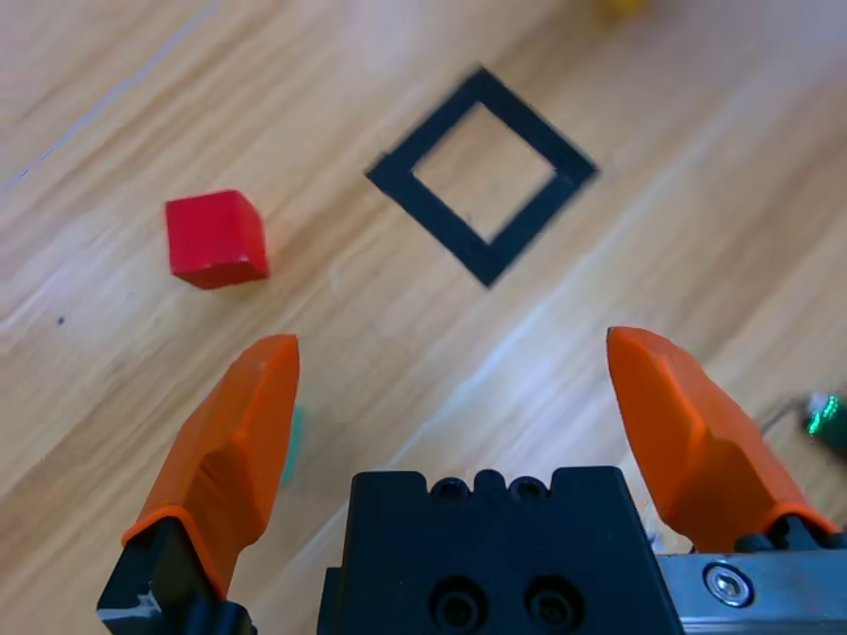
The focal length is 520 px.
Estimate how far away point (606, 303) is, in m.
0.299
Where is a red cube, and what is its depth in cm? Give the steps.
Location: (216, 232)
Opposite edges: (210, 194), (221, 286)
Size in the image = sqrt((221 - 210)**2 + (286 - 194)**2) = 93 px
True size ~ 5.1 cm
Distance from the camera = focal length * true size / size in the image = 520 * 5.1 / 93 = 28.5 cm
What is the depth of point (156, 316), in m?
0.303
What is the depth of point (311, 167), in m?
0.316
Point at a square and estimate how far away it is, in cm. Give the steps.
Location: (486, 261)
Opposite edges: (426, 121), (543, 228)
Size in the image = sqrt((543 - 426)**2 + (228 - 121)**2) = 159 px
True size ~ 9.7 cm
Distance from the camera = focal length * true size / size in the image = 520 * 9.7 / 159 = 31.7 cm
